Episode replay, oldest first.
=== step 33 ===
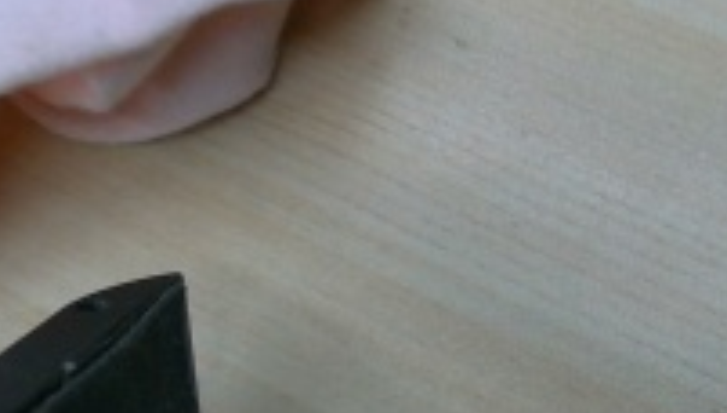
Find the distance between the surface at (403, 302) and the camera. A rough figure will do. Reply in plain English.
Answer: 11 centimetres.
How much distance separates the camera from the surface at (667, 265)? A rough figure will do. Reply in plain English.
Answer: Estimated at 11 centimetres.
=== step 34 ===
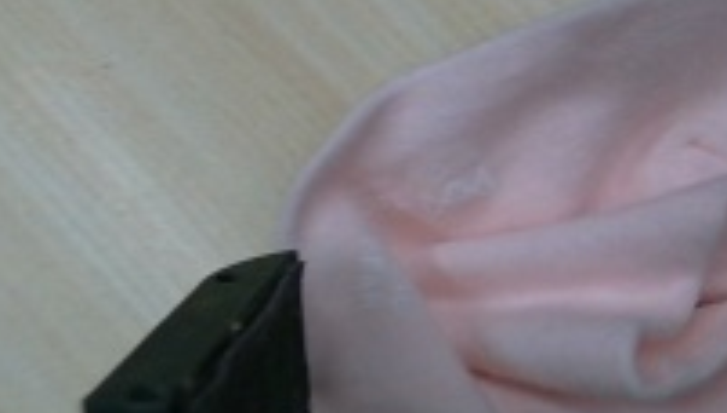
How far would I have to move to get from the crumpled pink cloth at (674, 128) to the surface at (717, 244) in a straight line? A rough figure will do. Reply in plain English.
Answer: ~2 centimetres
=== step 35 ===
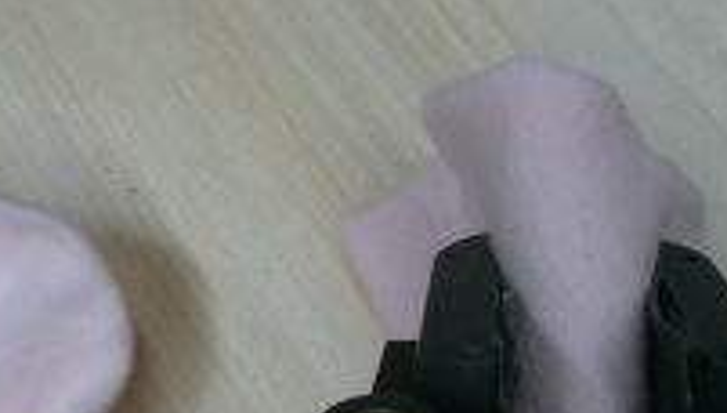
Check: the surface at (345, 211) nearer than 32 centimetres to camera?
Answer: Yes
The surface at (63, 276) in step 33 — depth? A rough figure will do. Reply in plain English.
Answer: It's roughly 12 centimetres from the lens.
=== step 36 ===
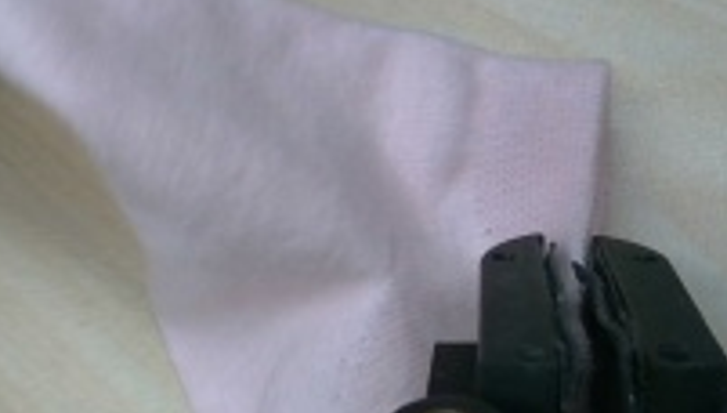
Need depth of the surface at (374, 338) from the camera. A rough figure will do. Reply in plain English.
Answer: Depth: 10 centimetres.
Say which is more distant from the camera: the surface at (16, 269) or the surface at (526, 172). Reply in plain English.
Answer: The surface at (16, 269) is deeper.
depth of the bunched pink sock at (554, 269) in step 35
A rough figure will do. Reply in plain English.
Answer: About 9 centimetres.
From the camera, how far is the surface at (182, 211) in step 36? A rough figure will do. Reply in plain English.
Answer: Roughly 11 centimetres.
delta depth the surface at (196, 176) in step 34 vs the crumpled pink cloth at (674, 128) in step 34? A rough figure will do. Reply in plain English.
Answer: The surface at (196, 176) in step 34 is farther by 4 centimetres.
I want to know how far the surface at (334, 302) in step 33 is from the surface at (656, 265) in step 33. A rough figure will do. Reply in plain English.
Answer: ~5 centimetres
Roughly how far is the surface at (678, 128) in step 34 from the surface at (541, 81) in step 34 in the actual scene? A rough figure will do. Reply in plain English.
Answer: About 2 centimetres, straight-line.
